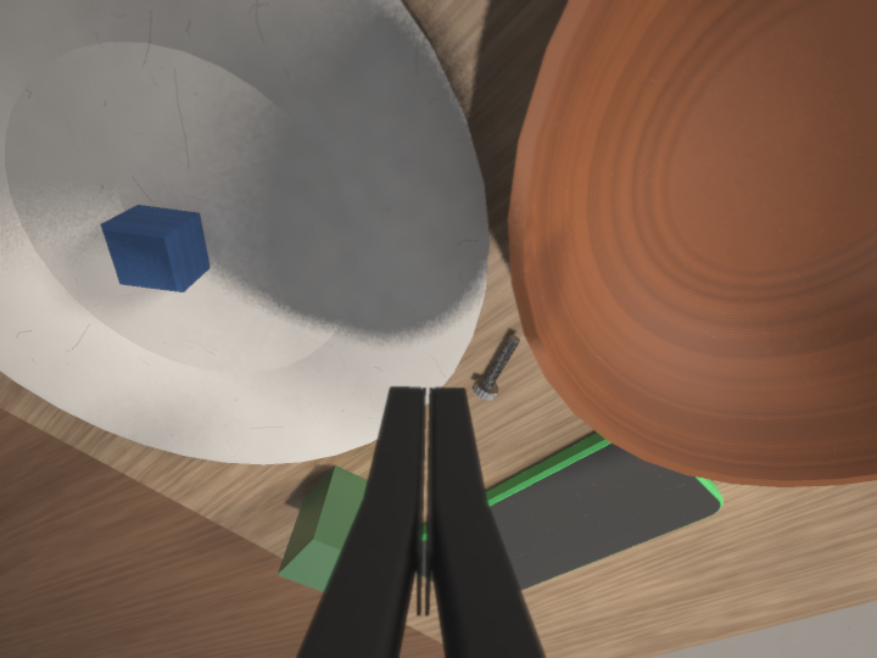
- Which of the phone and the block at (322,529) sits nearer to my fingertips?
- the block
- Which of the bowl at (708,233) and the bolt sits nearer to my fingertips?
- the bolt
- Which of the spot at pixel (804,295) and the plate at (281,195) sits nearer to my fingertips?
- the plate at (281,195)
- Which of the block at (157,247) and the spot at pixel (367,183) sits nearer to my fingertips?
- the spot at pixel (367,183)
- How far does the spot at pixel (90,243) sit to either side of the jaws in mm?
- left 111 mm
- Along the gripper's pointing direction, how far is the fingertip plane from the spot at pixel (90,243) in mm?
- about 63 mm
